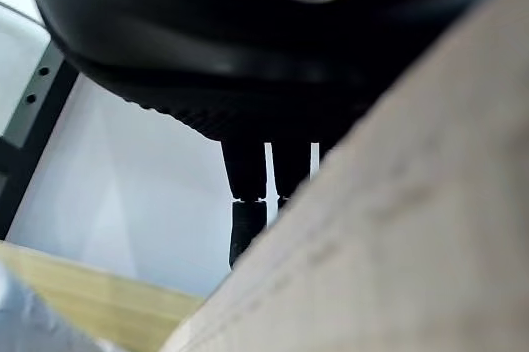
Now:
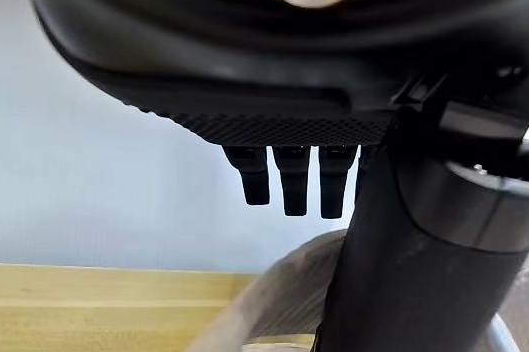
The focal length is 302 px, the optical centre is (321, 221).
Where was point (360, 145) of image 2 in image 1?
on the gripper
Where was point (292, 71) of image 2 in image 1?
on the gripper
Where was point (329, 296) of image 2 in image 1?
on the gripper
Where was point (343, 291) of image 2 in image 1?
on the gripper
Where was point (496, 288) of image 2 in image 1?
on the gripper
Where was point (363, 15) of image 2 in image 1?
on the gripper
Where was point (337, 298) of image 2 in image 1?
on the gripper
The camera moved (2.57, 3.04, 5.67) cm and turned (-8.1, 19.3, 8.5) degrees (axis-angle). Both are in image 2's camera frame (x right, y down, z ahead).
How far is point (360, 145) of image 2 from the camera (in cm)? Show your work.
Same point in image 1: it moves with the camera, so can't triangulate
Estimated depth ≈ 8.1 cm
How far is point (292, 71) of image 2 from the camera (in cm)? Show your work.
Same point in image 1: it moves with the camera, so can't triangulate
Estimated depth ≈ 5.2 cm
